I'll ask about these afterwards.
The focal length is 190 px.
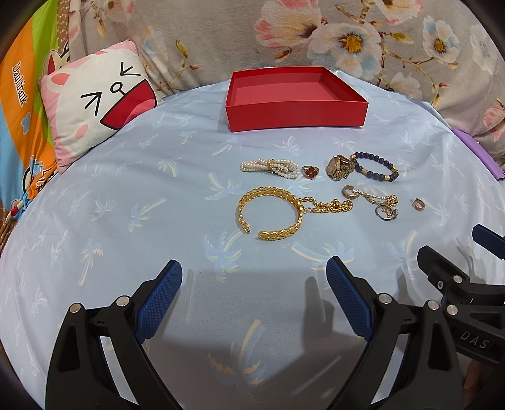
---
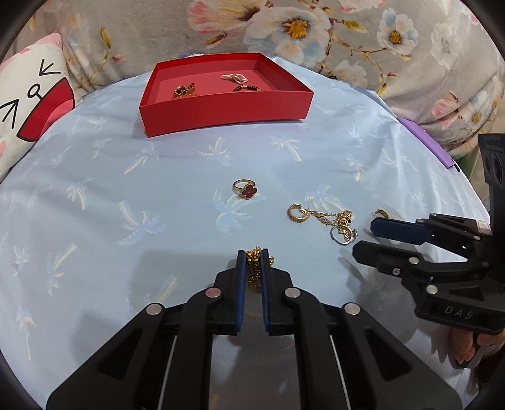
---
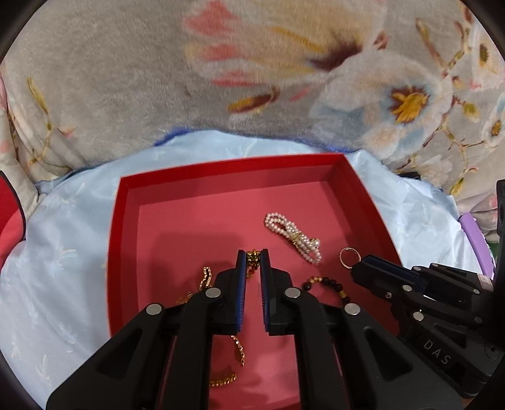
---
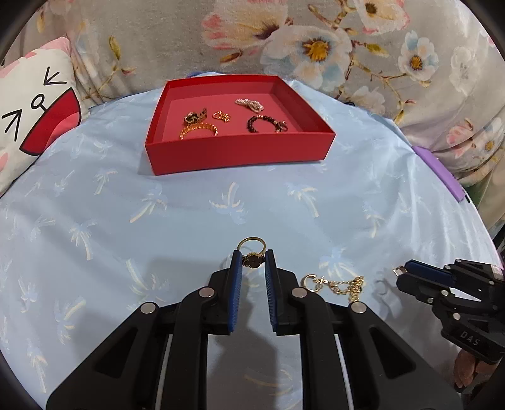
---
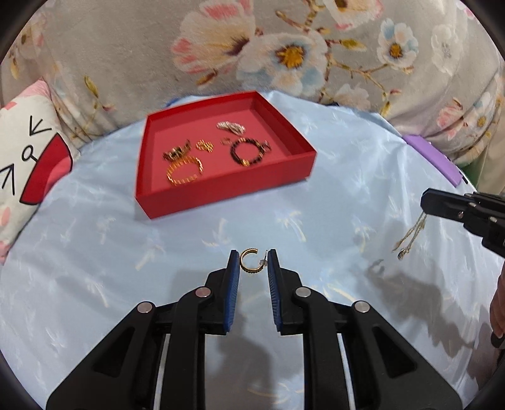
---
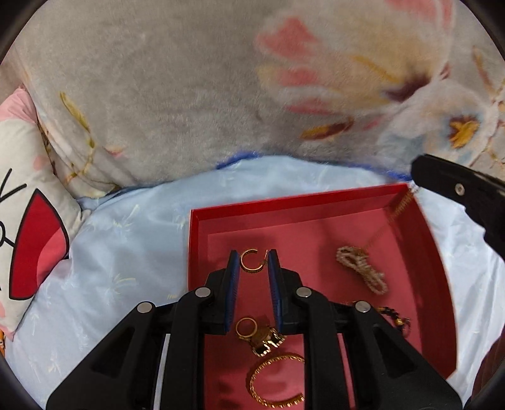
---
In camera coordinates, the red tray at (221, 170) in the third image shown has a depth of 186 millimeters.
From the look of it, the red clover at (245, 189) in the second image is 173 millimeters from the camera.
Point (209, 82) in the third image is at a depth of 162 millimeters.
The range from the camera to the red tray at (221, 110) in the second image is 229 millimeters.
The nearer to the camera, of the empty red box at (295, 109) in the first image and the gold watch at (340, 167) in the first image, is the gold watch.
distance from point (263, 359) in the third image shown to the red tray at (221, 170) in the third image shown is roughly 179 millimeters
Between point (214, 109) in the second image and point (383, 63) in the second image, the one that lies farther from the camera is point (383, 63) in the second image.
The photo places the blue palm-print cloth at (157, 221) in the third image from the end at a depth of 174 millimeters.
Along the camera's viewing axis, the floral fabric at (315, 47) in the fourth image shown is 315 millimeters out.
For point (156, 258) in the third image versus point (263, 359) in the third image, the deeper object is point (156, 258) in the third image.
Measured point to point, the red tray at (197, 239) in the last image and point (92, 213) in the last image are 212 millimeters apart.
